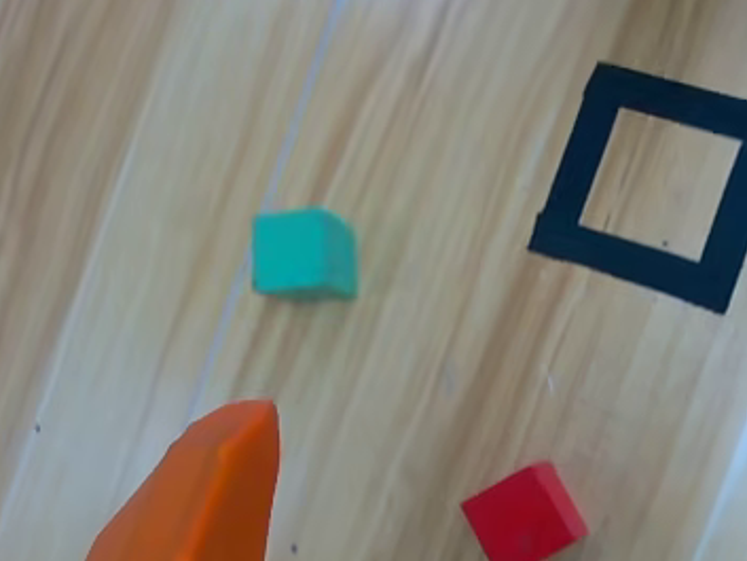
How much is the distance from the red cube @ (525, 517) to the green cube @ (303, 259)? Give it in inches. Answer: Straight line: 6.6 in.
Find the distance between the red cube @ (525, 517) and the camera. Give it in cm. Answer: 37.5 cm, roughly.
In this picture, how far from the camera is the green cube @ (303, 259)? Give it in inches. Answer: About 16.4 in from the camera.
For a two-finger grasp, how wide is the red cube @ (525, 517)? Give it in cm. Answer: Around 4.5 cm, I'd say.
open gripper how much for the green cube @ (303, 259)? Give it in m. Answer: Best guess: 0.052 m.
